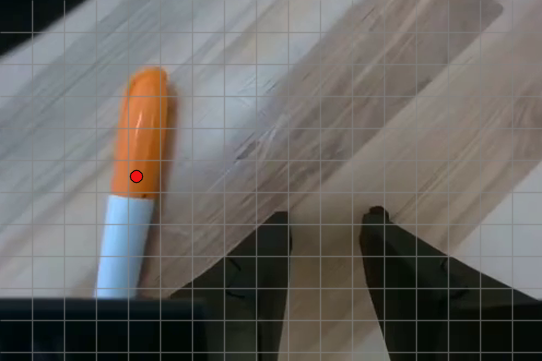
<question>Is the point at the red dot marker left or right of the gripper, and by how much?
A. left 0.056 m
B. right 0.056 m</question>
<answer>A</answer>
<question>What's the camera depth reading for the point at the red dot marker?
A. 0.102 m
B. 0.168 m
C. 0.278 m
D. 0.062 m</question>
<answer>A</answer>
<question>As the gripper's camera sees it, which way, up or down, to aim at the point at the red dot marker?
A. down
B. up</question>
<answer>B</answer>
